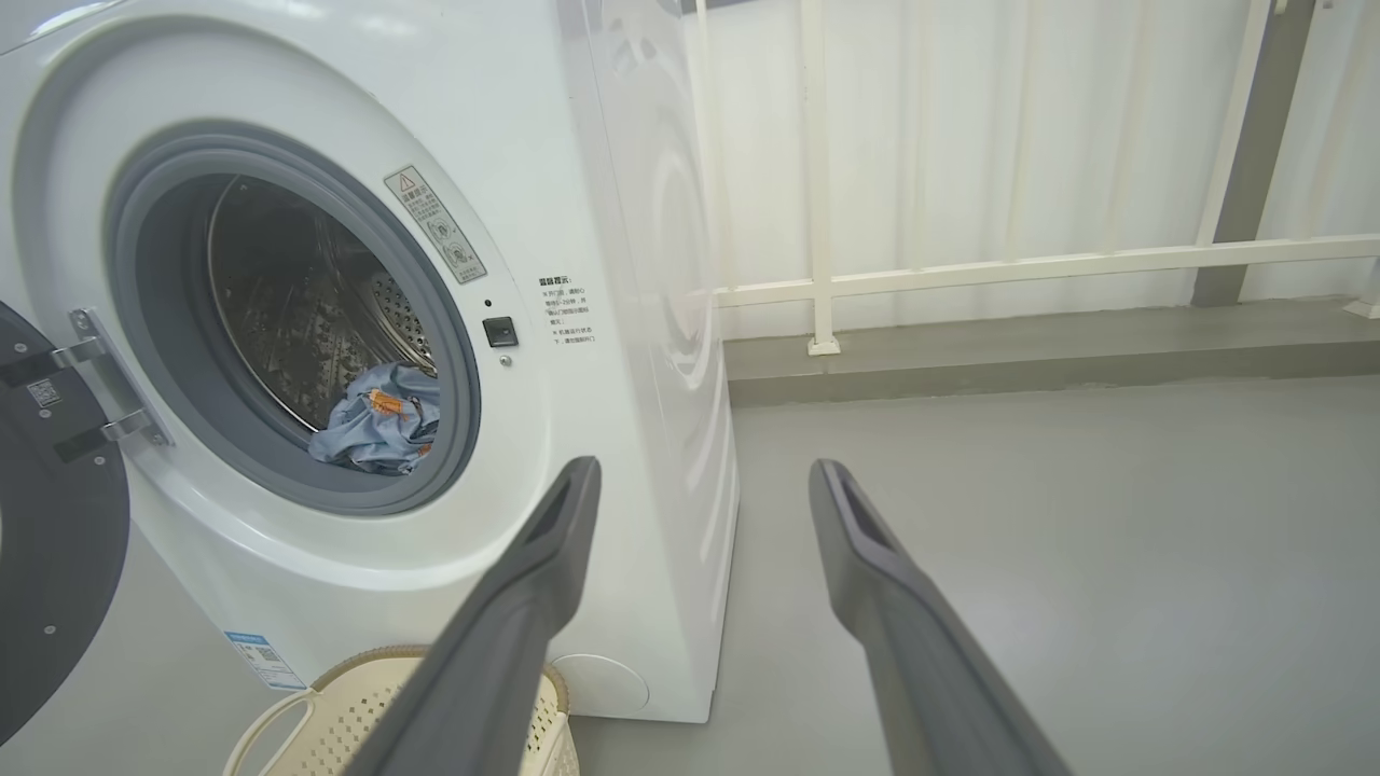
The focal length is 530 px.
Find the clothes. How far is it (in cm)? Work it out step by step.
Location: (376, 430)
Endpoints: (358, 468), (409, 366)
Span in the image = sqrt((409 - 358)**2 + (468 - 366)**2) = 114 px
True span ~ 11.4 cm
Depth = focal length * true span / span in the image = 530 * 11.4 / 114 = 53.0 cm
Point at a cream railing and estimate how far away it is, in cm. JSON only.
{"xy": [970, 268], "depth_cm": 115.9}
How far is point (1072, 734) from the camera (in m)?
0.51
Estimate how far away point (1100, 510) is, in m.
0.78
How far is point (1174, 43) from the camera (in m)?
0.93
